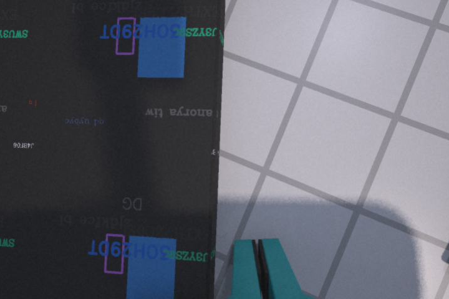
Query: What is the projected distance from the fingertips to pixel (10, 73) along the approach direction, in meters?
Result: around 0.025m
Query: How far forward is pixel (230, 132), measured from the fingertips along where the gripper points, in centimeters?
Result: around 1.9cm
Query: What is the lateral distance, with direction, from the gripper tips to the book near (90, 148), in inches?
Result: left 2.2in
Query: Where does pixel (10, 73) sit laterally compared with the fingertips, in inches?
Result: left 3.4in
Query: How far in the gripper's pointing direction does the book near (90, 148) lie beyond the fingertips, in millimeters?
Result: around 12mm
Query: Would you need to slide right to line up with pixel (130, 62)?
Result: no
